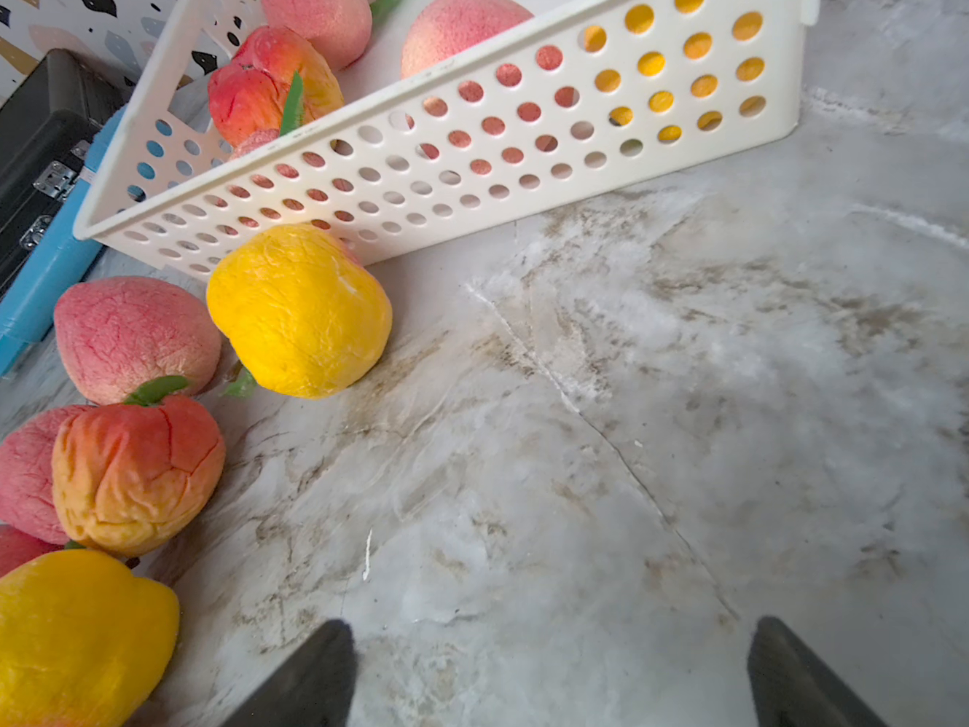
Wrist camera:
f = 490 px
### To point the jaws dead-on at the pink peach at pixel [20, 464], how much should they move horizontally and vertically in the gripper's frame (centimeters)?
The in-plane displacement from the gripper axis to the pink peach at pixel [20, 464] amounts to 24.5 centimeters left and 5.0 centimeters down.

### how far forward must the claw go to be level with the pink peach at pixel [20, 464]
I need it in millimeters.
117 millimeters from the fingertips.

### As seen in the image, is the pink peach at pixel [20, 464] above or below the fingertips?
In the image, the pink peach at pixel [20, 464] is above the fingertips.

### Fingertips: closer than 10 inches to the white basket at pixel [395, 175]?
yes

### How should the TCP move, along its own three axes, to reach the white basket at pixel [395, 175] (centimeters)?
Go 6.7 centimeters left, 6.3 centimeters up and 15.1 centimeters forward.

